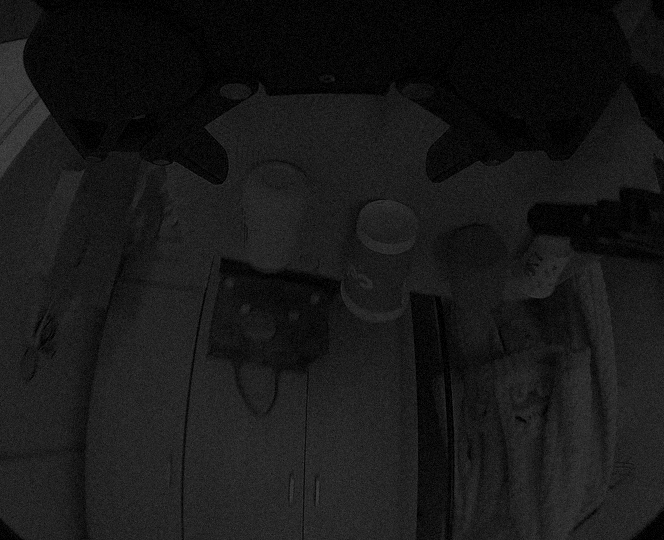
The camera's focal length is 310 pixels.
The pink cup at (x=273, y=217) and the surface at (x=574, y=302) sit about 1014 millimetres from each other.
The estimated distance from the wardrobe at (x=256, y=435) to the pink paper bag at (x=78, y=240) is 688 millimetres.
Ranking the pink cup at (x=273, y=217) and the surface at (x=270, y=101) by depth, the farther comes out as the pink cup at (x=273, y=217).
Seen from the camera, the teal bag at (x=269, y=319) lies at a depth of 707 millimetres.
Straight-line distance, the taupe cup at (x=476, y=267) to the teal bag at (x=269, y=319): 526 millimetres.
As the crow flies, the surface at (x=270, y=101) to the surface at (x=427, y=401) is 1052 millimetres.
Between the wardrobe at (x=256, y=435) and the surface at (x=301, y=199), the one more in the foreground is the surface at (x=301, y=199).
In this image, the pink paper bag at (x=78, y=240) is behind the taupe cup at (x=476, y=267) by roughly 246 millimetres.
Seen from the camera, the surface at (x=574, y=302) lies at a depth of 761 millimetres.
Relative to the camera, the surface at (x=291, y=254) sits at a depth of 305 millimetres.
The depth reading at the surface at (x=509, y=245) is 358 millimetres.
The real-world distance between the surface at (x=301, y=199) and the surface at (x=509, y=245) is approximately 285 millimetres.
